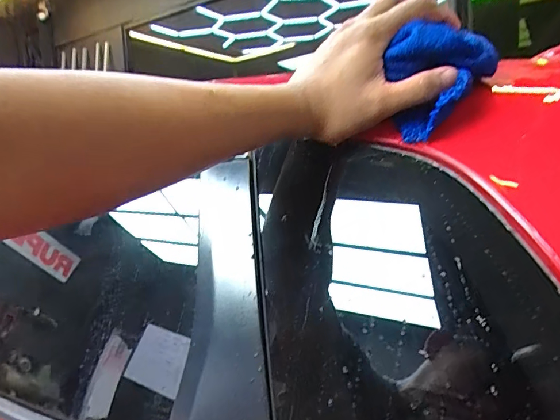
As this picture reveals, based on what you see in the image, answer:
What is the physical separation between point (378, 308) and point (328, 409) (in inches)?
30.14

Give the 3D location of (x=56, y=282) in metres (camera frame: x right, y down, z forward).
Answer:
(-0.999, 0.325, 1.838)

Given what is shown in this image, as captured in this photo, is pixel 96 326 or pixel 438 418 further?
pixel 96 326

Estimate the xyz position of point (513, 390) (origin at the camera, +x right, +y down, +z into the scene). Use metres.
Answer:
(0.138, 0.107, 0.243)

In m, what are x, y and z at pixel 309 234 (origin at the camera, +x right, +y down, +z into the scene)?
(0.024, 0.020, 0.340)

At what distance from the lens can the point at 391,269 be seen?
3.467 feet

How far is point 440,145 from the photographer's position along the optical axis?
32.4cm

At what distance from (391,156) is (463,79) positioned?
0.075 metres

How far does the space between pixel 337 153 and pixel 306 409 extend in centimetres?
20.4

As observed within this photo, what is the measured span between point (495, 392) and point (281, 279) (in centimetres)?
16.9

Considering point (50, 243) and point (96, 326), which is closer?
point (96, 326)

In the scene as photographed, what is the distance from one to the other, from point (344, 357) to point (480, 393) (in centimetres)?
8.8

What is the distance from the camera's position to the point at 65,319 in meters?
1.776

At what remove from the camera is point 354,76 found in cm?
32.3

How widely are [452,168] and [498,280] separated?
0.296ft

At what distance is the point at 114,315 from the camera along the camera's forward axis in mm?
457

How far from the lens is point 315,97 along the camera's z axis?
0.327 m

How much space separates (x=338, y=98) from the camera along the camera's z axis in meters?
0.323

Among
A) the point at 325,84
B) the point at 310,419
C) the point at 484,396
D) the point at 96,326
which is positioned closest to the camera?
the point at 484,396

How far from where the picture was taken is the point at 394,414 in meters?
0.271

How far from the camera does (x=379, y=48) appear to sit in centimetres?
32.7

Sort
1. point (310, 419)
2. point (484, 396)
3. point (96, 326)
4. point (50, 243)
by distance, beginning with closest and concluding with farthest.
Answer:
1. point (484, 396)
2. point (310, 419)
3. point (96, 326)
4. point (50, 243)

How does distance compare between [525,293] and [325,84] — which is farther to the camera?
[325,84]
